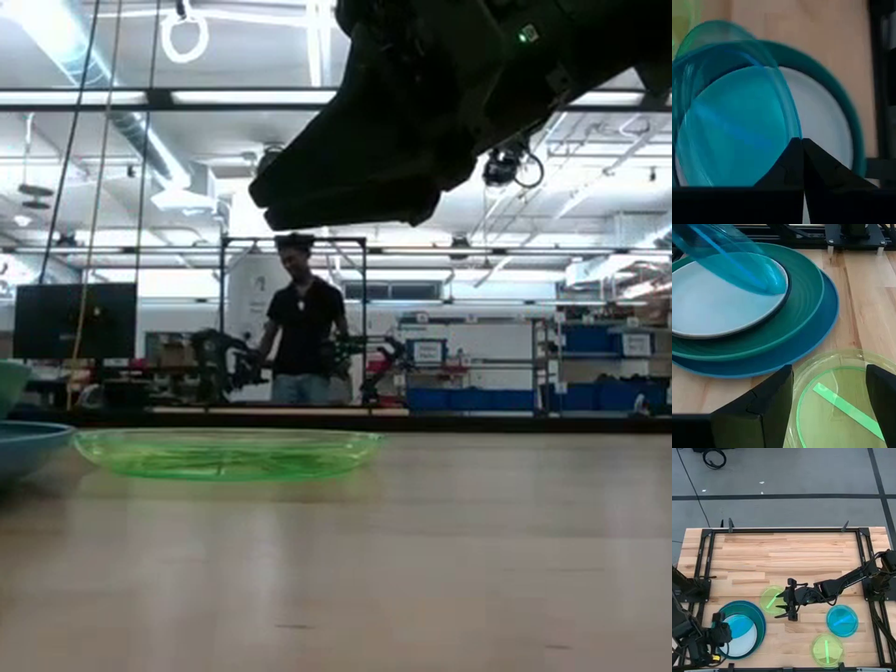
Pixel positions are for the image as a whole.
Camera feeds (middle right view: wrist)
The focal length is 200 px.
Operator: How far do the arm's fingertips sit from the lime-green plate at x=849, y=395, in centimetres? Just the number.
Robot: 12.9
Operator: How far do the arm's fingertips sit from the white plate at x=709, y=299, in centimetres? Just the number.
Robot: 25.7
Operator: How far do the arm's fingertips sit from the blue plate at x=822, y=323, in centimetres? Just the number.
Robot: 16.6
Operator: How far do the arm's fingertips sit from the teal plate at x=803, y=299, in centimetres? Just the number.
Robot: 19.0
